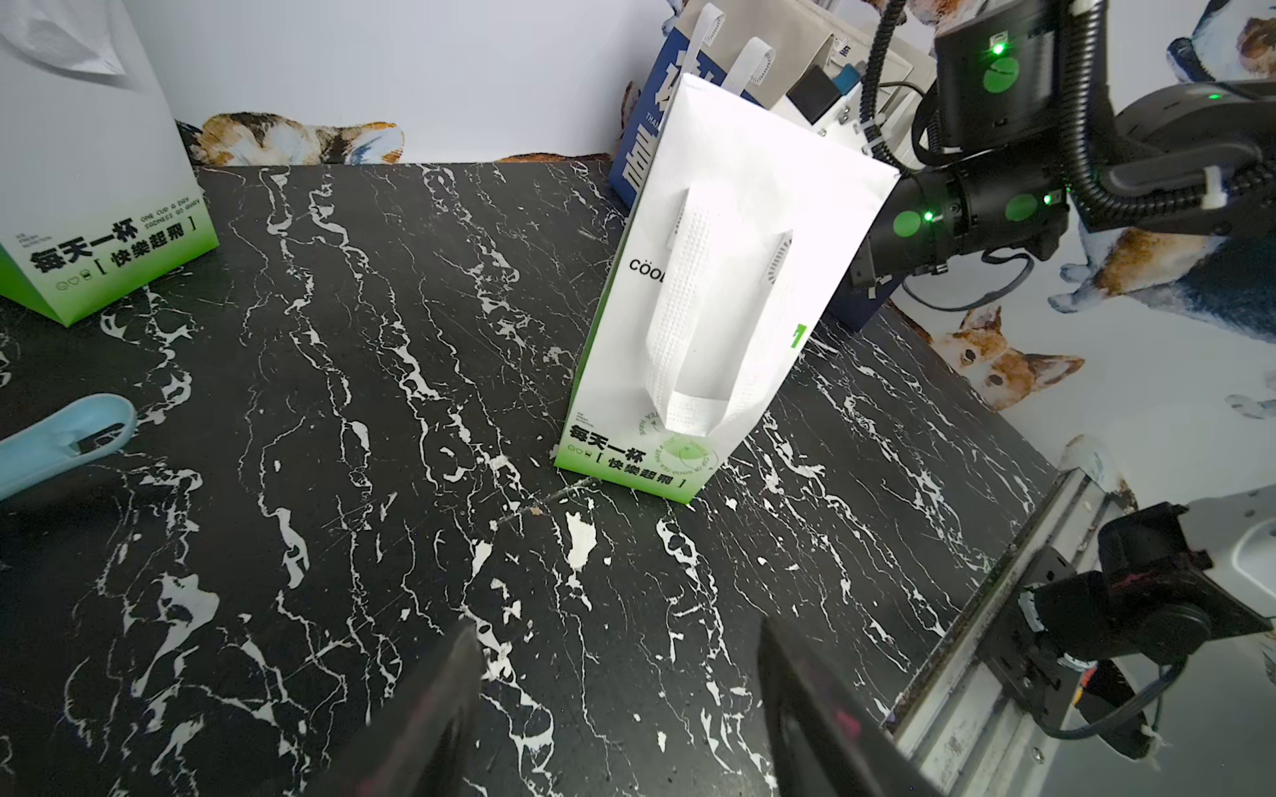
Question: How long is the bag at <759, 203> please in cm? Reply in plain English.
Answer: It's about 25.8 cm long.

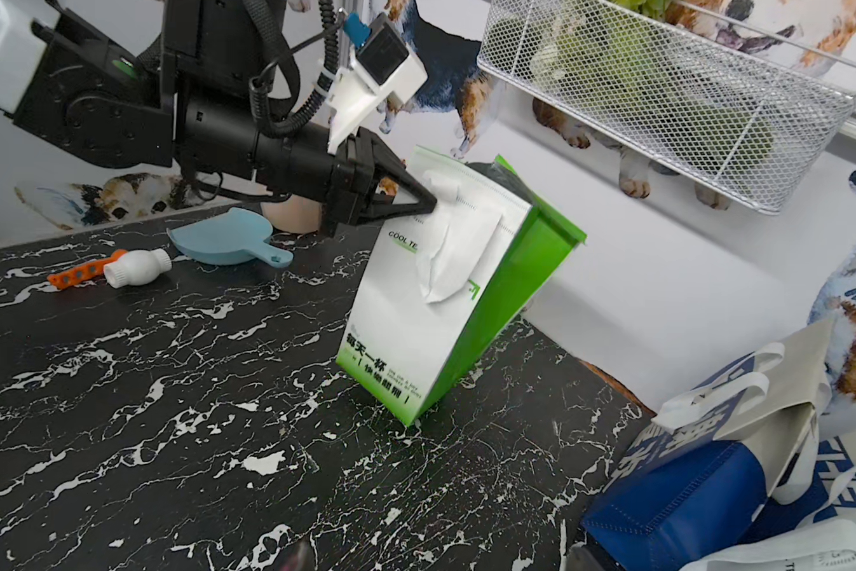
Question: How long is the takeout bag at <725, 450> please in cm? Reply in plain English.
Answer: It's about 26.1 cm long.

